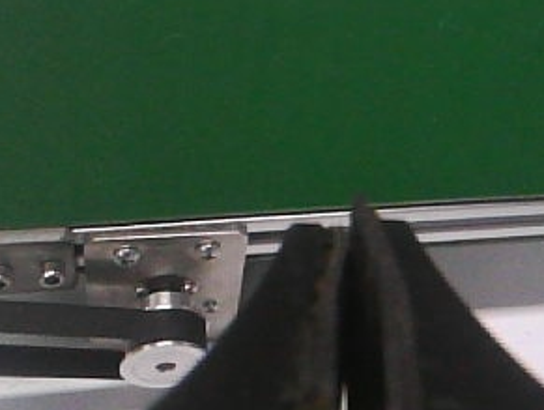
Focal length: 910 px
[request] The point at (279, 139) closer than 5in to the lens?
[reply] No.
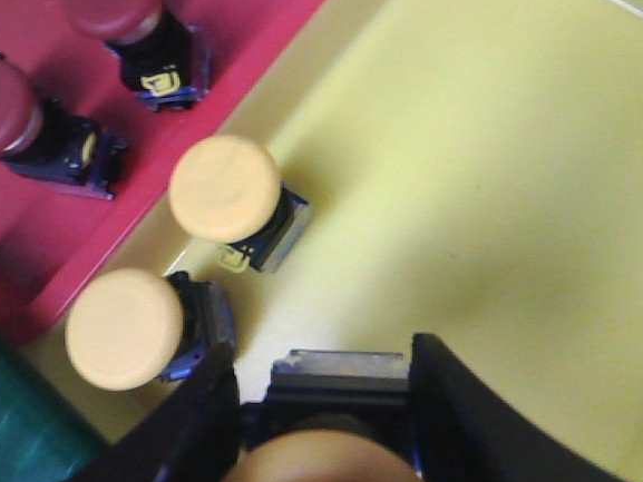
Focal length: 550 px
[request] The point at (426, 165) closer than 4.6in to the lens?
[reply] No.
